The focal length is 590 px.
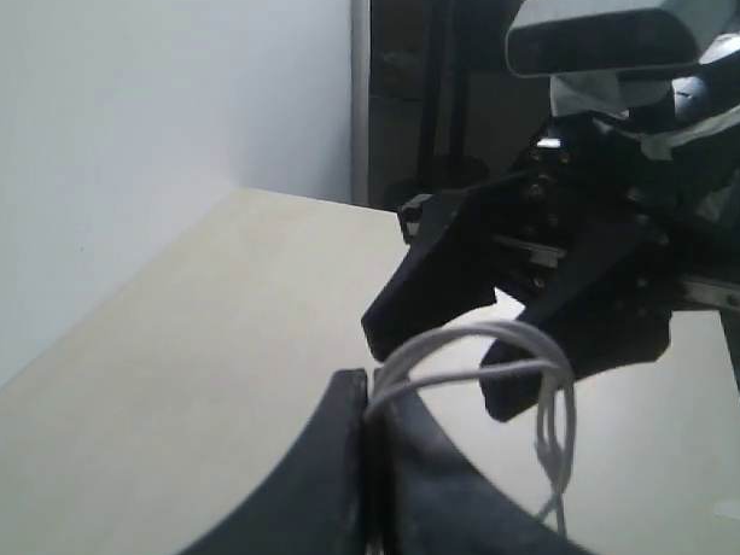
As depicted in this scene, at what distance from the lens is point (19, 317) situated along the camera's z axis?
595 millimetres

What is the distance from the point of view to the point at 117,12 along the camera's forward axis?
63.0cm

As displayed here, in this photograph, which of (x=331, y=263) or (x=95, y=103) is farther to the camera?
(x=331, y=263)

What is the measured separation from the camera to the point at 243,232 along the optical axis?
84.4cm

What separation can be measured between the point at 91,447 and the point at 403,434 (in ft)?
1.750

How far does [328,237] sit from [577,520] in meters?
0.484

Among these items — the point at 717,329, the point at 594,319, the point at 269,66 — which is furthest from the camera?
the point at 269,66

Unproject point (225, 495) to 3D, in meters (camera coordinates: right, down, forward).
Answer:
(-0.120, 0.180, 0.502)

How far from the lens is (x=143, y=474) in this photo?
51.8cm

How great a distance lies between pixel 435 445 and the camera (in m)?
0.087

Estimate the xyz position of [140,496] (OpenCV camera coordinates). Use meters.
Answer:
(-0.189, 0.181, 0.500)

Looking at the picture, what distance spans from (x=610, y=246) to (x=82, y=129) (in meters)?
0.585

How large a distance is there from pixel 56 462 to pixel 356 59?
3.484 ft

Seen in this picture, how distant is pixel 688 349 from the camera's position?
0.658 m

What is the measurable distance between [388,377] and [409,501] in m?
0.038

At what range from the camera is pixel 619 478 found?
523 mm

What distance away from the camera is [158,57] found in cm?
70.6

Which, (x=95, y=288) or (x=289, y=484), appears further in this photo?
(x=95, y=288)

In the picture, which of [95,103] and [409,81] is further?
[409,81]

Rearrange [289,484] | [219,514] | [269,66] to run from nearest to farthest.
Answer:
[289,484]
[219,514]
[269,66]

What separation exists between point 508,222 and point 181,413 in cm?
42.6

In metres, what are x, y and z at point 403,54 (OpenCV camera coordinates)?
(0.185, -1.218, 3.216)

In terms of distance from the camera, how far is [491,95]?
3.305 meters
